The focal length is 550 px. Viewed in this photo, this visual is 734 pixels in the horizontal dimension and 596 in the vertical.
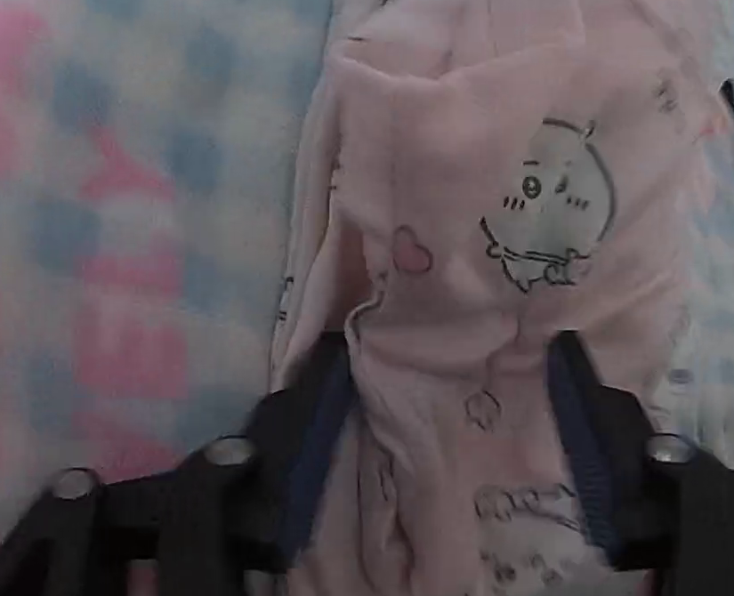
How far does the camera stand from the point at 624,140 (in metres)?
0.106

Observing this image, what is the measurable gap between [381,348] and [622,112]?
7.3 centimetres

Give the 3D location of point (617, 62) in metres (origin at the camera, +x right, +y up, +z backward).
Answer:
(0.054, 0.050, -0.102)

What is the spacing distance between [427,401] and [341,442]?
0.021 m

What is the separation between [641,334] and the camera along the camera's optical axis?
0.408ft

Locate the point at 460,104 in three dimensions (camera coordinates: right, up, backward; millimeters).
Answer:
(18, 37, -99)

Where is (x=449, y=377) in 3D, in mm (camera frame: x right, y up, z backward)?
(18, -18, -121)

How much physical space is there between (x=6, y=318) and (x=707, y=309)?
0.922 feet

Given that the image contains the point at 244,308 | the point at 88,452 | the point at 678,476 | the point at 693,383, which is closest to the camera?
the point at 678,476

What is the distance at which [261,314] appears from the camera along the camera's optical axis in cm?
11.7

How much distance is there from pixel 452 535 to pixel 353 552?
0.076 ft

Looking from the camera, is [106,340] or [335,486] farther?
[335,486]

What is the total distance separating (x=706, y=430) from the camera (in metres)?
0.227

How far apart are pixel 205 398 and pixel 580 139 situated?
0.305 feet

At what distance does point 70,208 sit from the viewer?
9.4 cm

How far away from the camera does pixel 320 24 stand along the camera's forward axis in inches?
5.40

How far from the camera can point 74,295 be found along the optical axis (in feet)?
0.306

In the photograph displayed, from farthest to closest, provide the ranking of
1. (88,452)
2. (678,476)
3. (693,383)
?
(693,383) → (88,452) → (678,476)

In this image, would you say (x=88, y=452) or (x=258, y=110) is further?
(x=258, y=110)

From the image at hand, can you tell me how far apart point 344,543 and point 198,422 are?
44 millimetres

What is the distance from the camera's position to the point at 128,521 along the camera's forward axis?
0.241 ft

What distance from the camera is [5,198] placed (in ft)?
0.279
